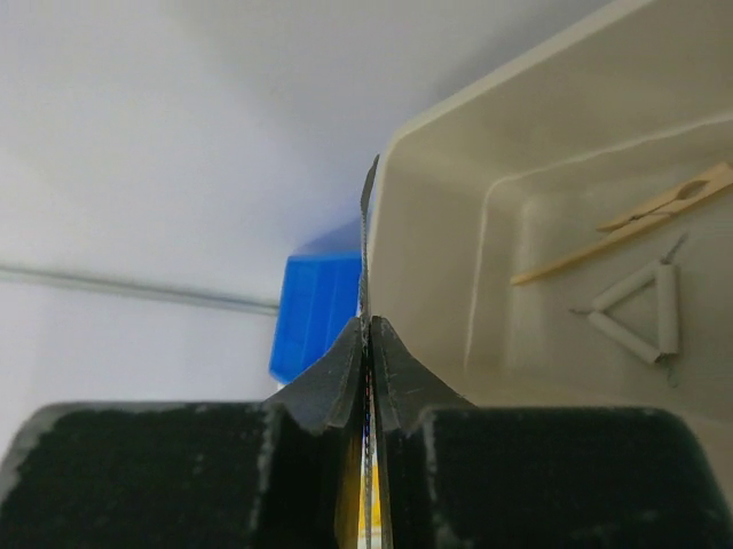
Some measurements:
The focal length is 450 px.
> How far into the scene is pixel (357,95), counting from the camera, in cm?
40.2 cm
> How far off is the tub located at (550,137) from whoever took this picture, in cm?
30.4 cm
> Tell me the distance from the viewpoint to the wooden clamp stick located at (641,223). I need it in cm.
30.6 cm
> Need the farther of pixel (714,119) and pixel (499,164) from the camera.
Pixel (499,164)
> For this photo, is pixel (345,307) or pixel (286,110) closer to the camera?
Pixel (286,110)
> From the camera, how far is pixel (33,96), in cm?
39.8 cm
> I want to know how far pixel (545,190) is from the camera. I need it in cm.
37.4 cm
